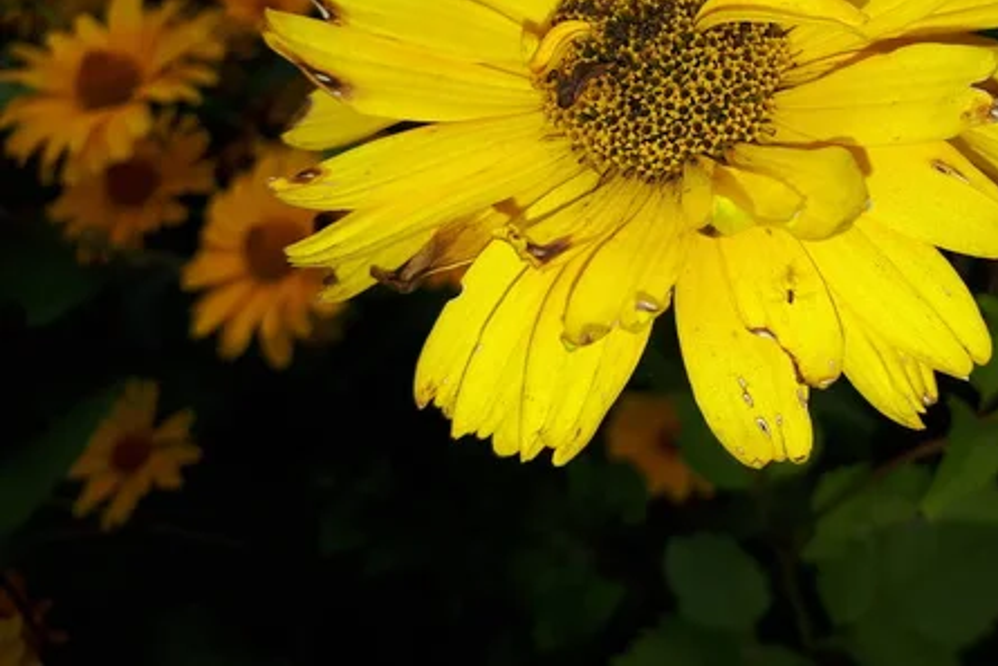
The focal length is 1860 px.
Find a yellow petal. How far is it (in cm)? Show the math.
Location: (395, 75)
Edge pixels: (265, 37), (534, 108)
Apparent size = sqrt((534 - 265)^2 + (108 - 37)^2) = 278 px
Actual size: about 2.3 cm
Depth = focal length * actual size / apparent size = 1860 * 2.3 / 278 = 15.4 cm
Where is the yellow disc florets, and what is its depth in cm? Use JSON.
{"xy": [660, 63], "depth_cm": 15.5}
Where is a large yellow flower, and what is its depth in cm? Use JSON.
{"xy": [685, 97], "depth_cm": 15.4}
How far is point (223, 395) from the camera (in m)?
0.232
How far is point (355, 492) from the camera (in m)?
0.221
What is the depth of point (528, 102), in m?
0.160
